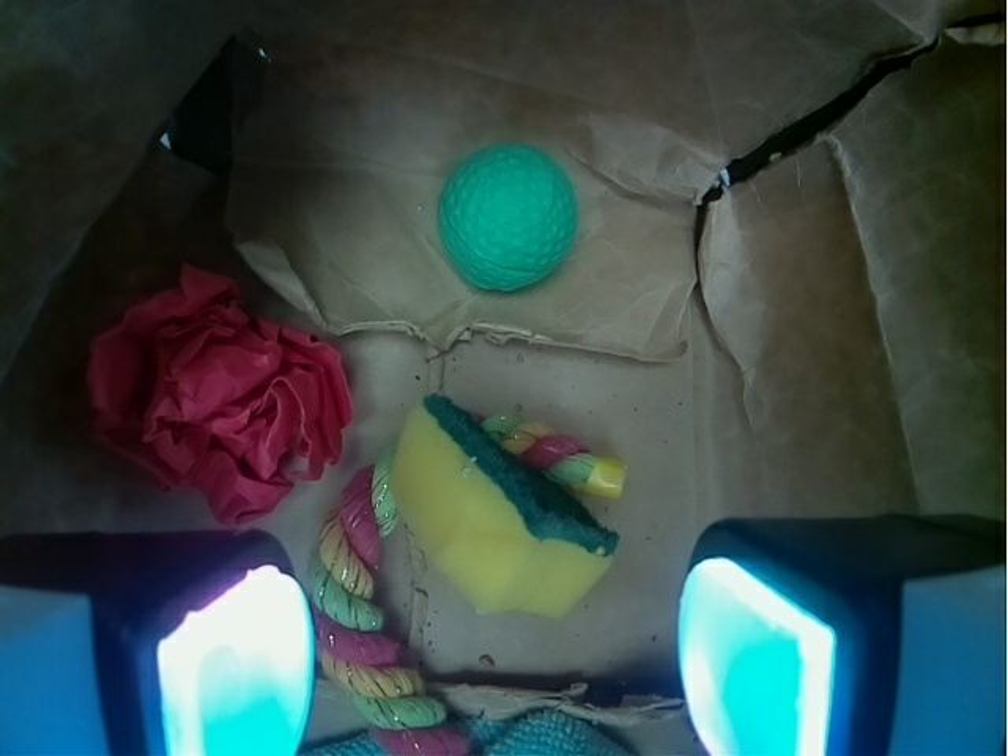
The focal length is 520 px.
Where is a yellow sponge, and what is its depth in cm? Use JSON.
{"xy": [509, 536], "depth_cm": 11.0}
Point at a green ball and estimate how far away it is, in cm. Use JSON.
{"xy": [509, 205], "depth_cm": 13.5}
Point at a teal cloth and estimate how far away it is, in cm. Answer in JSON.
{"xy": [544, 733], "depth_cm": 13.7}
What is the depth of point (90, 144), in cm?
8.1
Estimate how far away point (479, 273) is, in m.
0.150
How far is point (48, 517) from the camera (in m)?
0.116
